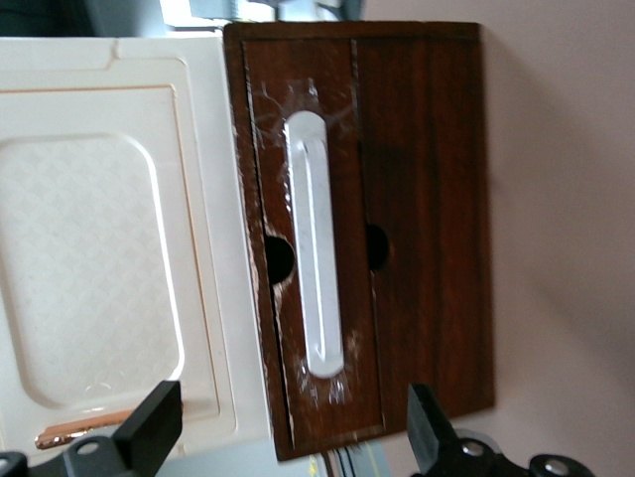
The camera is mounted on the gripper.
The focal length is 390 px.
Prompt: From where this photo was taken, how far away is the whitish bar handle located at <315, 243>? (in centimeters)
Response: around 30.0 centimeters

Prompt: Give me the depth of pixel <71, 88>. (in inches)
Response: around 10.7 inches

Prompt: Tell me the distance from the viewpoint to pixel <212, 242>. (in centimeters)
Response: around 30.7 centimeters

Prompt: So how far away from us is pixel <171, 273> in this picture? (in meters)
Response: around 0.304 meters

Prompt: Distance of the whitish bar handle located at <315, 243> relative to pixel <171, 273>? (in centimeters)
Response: around 11.7 centimeters

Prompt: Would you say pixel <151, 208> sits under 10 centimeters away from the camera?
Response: no

